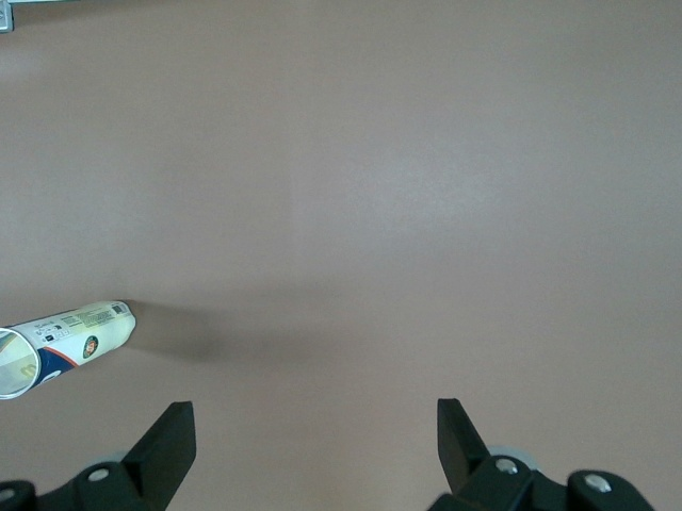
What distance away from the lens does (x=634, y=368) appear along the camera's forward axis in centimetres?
61.8

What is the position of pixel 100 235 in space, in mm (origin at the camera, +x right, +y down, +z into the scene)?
(-374, -33, 631)

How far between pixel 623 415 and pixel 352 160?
56.8 centimetres

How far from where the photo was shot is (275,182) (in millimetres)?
615

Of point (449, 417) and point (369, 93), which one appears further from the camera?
point (369, 93)

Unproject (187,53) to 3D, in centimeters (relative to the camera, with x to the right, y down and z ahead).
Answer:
(-23.1, -30.1, 60.4)

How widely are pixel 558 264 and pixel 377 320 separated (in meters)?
0.28

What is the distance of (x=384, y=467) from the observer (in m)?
0.65

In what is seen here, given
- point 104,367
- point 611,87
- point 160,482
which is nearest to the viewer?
point 160,482

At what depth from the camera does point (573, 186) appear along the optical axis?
0.60 metres

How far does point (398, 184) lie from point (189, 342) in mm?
401

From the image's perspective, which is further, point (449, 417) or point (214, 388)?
point (214, 388)

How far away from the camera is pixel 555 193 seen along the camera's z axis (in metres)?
0.60

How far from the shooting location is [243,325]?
0.63 meters

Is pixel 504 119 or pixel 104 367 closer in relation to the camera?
pixel 504 119

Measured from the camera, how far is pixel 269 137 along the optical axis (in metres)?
0.61

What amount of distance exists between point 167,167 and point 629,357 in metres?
0.75

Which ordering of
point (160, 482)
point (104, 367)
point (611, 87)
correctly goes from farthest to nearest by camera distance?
point (104, 367)
point (611, 87)
point (160, 482)

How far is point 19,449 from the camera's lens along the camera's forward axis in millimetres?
661

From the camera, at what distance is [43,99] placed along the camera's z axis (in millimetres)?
617

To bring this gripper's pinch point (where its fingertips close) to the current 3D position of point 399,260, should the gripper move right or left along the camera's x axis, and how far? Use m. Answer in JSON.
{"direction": "right", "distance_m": 0.094}

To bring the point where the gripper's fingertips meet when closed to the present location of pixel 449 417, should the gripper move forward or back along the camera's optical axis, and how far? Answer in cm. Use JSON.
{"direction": "back", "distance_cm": 2.9}

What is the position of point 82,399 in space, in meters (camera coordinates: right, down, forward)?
(-0.416, 0.228, 0.651)

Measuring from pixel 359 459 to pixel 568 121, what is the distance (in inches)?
23.56

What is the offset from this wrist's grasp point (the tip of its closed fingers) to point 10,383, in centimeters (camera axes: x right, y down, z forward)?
(-35.3, 7.9, 28.2)

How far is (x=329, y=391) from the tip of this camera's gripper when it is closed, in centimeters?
49.6

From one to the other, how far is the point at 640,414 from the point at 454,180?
1.505 ft
